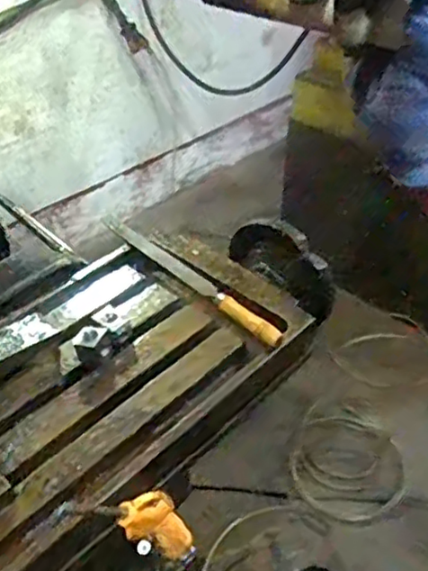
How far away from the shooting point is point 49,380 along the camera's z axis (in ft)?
1.96

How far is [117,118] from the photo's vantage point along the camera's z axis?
208.4 cm

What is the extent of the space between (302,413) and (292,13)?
1.44 meters

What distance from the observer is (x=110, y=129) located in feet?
6.88

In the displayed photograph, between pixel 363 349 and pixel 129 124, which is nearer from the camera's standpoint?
pixel 363 349

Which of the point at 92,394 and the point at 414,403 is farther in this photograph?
the point at 414,403

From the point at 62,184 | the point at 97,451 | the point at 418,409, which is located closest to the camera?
the point at 97,451

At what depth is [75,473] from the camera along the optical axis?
0.54 meters

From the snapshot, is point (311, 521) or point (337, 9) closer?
point (337, 9)

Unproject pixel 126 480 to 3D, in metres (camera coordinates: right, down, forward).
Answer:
(-0.077, 0.171, 0.567)

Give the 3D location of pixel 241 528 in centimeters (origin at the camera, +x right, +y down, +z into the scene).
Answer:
(5.8, 51.8, 138.4)

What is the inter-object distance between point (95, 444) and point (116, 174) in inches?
68.86

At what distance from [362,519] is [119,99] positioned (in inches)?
55.72

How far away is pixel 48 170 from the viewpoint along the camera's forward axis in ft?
6.60

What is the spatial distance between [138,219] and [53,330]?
1.84 meters

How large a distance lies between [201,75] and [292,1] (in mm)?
1751

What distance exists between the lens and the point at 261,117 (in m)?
2.59

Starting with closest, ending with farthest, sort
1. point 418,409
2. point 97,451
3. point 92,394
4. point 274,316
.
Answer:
point 97,451 → point 92,394 → point 274,316 → point 418,409

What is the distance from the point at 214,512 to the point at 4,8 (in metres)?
1.35

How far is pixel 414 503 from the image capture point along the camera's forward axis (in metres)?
1.49

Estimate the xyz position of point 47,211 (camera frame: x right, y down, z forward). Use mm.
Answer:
(-544, -241, 2082)

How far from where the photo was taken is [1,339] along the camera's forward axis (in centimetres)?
58.7

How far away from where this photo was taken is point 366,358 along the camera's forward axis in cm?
180.1
